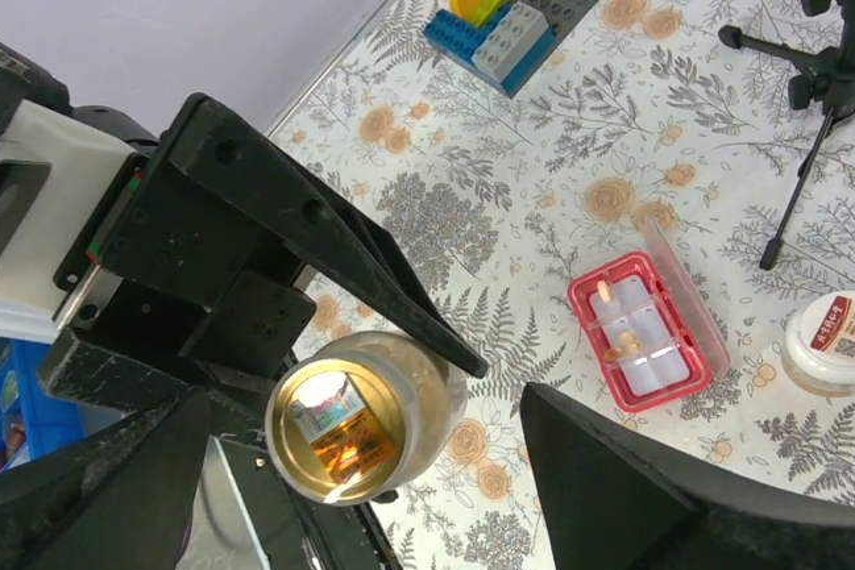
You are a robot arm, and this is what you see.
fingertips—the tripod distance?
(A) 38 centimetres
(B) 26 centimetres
A

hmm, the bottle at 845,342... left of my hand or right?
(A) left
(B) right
B

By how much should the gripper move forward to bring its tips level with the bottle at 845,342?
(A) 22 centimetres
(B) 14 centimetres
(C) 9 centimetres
C

